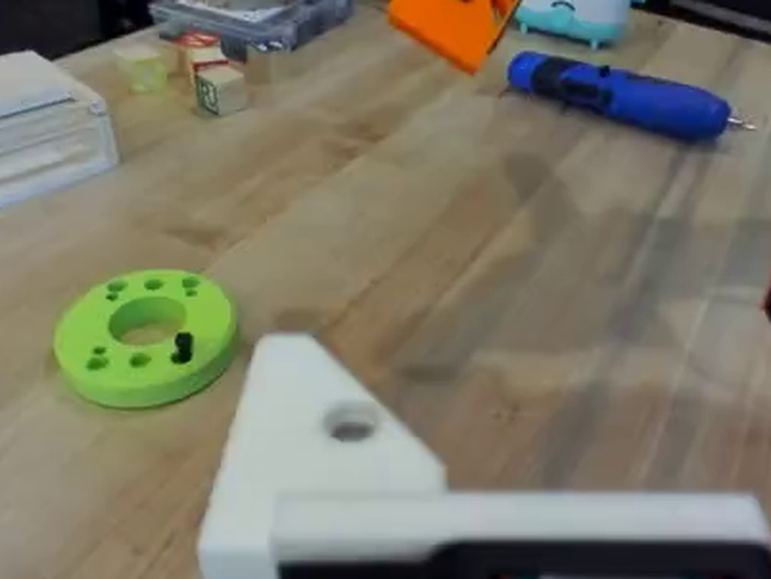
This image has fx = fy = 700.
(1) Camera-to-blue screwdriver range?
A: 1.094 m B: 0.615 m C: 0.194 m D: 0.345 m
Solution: B
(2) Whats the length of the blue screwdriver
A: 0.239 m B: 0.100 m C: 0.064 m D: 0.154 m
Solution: A
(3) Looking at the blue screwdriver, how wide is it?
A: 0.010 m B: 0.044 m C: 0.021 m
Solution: B
